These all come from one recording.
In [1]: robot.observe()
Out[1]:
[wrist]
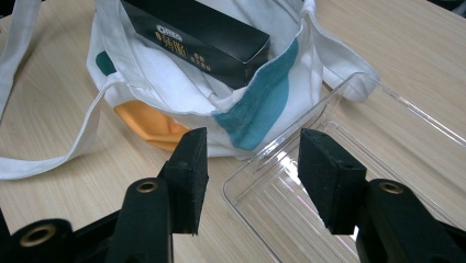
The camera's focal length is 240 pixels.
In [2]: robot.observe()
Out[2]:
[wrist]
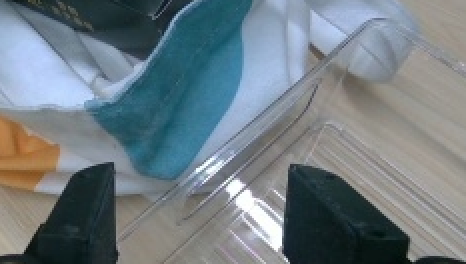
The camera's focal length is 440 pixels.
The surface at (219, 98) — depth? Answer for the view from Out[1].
10.6 in

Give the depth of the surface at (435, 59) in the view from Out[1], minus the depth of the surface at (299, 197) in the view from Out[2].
8.4 in

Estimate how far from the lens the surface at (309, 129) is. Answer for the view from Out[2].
10.3 in

